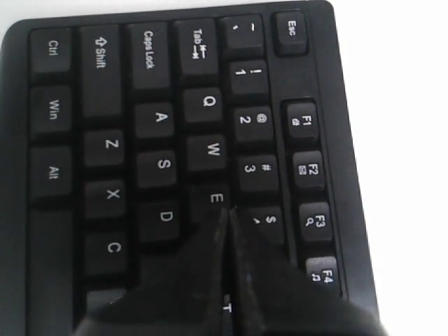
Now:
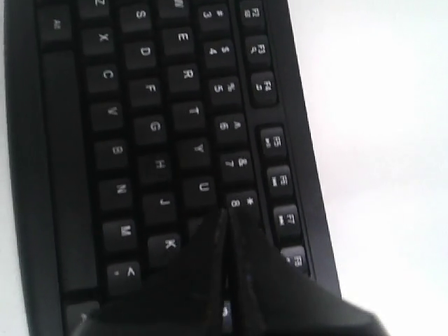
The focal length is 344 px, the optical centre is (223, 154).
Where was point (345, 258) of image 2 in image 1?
out of view
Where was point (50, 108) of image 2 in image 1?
[34, 293]
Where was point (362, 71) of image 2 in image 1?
[445, 242]
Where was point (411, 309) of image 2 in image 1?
out of view
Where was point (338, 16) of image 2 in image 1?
[414, 165]
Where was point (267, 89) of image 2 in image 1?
[326, 283]
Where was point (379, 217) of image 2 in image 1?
out of view
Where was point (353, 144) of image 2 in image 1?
out of view
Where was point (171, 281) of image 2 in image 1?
on the gripper
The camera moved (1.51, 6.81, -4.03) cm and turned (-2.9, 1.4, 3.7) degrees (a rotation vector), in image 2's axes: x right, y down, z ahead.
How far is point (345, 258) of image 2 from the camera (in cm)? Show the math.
Same point in image 1: out of view, so can't triangulate
Depth by eye ≈ 17.6 cm
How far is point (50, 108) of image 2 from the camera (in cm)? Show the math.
Same point in image 1: (34, 293)
Lens distortion: small
Corrected for the turn = (34, 293) rotated by (2.9, -1.4, -3.7) degrees = (36, 287)
Disparity in y = 287 - 108 = 179 px
Pixels from centre = 287 - 154 = 133 px
Depth = (focal length × move down - pixels from centre × move ahead) / disparity = (344 × 6.81 - 133 × (-4.03)) / 179 = (2342.64 - (-535.99)) / 179 = 2878.63 / 179 = 16.1 cm
